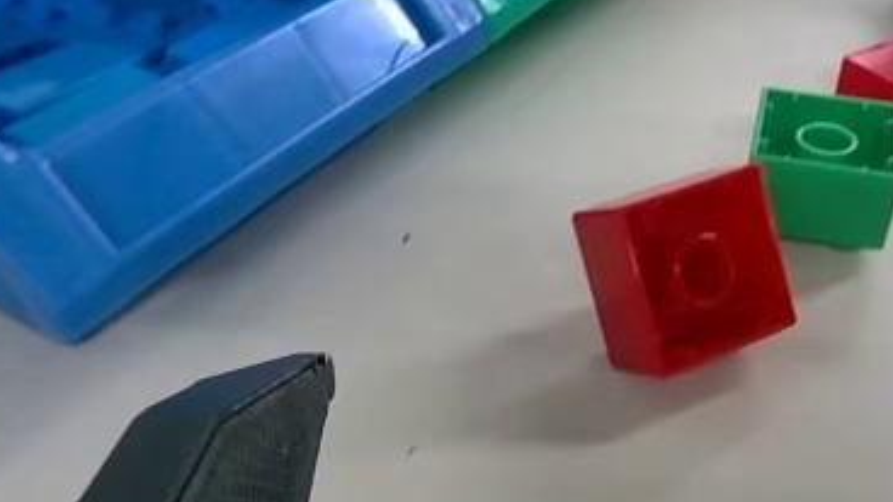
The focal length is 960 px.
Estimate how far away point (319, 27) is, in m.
0.202
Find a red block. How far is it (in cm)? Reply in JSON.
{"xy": [687, 270], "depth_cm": 17.7}
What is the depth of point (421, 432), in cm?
18.0
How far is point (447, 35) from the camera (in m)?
0.225
